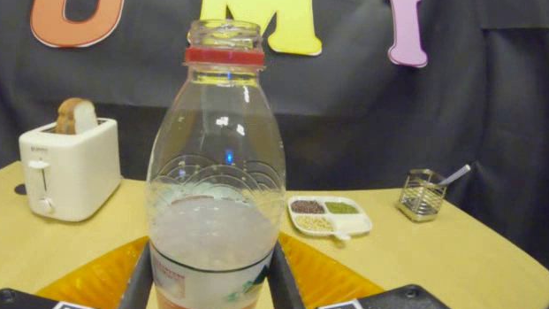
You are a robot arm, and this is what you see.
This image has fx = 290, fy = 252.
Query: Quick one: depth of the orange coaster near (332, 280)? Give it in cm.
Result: Somewhere near 10.5 cm.
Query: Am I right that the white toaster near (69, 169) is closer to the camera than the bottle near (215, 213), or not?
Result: no
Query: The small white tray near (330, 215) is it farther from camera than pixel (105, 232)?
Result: yes
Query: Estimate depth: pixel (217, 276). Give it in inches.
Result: Estimated at 4.1 in.
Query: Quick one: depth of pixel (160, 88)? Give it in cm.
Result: Depth: 61.9 cm.
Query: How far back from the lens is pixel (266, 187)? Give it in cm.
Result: That's 10.7 cm.
